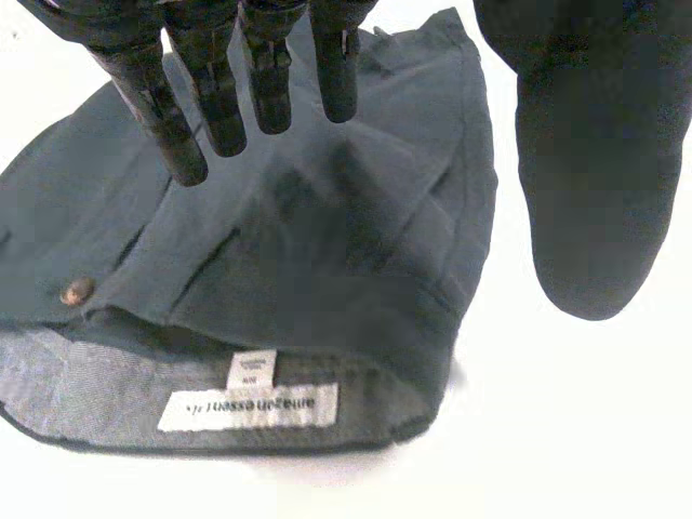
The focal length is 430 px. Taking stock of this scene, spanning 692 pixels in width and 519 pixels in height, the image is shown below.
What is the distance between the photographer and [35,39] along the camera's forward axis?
610 millimetres
